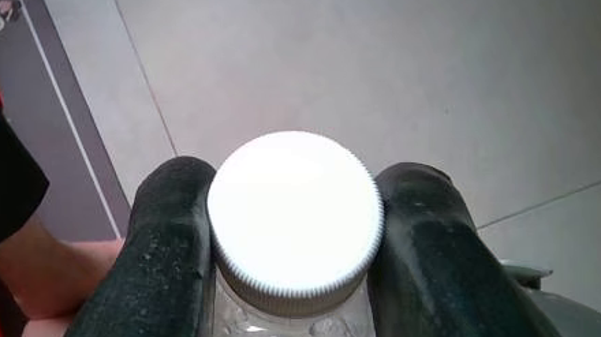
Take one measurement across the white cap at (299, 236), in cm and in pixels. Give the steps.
Physical span ≈ 2.9 cm
Endpoints: (281, 133), (314, 313)
Span in pixels = sqrt((314 - 281)^2 + (313 - 133)^2) = 183 px
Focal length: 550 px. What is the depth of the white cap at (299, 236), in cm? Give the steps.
Depth = focal length * physical span / span in pixels = 550 * 2.9 / 183 = 8.7 cm
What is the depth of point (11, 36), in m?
0.77
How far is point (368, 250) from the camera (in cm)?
7.9
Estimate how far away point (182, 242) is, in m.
0.07
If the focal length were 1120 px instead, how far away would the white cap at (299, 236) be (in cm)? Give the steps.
Depth = focal length * physical span / span in pixels = 1120 * 2.9 / 183 = 17.7 cm
